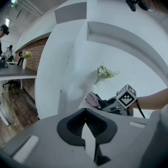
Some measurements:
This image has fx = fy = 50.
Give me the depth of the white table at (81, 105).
276 mm.
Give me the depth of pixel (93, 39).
439 mm.
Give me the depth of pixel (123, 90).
188 mm.
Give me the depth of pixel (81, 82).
521 mm.
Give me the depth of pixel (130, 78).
406 mm.
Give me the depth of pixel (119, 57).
406 mm.
